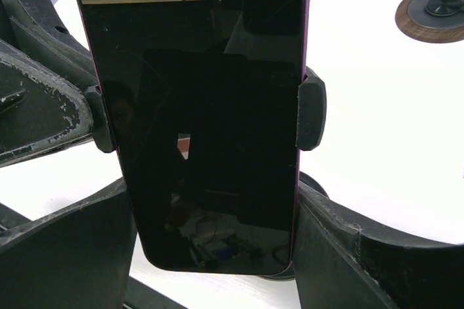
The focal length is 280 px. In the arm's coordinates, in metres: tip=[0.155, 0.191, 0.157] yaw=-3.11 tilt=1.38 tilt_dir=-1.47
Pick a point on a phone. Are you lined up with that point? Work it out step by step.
Phone: pixel (200, 55)
Spot straight below the gripper: (213, 185)
Offset right in the image ≈ 0.020 m, after correcting for the viewing angle (in raw pixels, the point is left of the landing spot)
Offset up in the image ≈ 0.012 m
Image right, in the arm's axes = (cos(yaw), sin(yaw)) = (cos(-3.11), sin(-3.11)) = (-1.000, -0.032)
Image up, in the arm's axes = (-sin(yaw), cos(yaw)) = (0.032, -1.000)
Move = offset right × image right + offset up × image up = 0.020 × (-1.000, -0.032) + 0.012 × (0.032, -1.000) = (-0.020, -0.013) m
Target = tip + move = (0.155, 0.191) + (-0.020, -0.013) = (0.135, 0.178) m
Length of the move = √((-0.020)² + (-0.013)²) = 0.024 m
Lined up (within 0.02 m)? 0.024 ≥ 0.02, so no
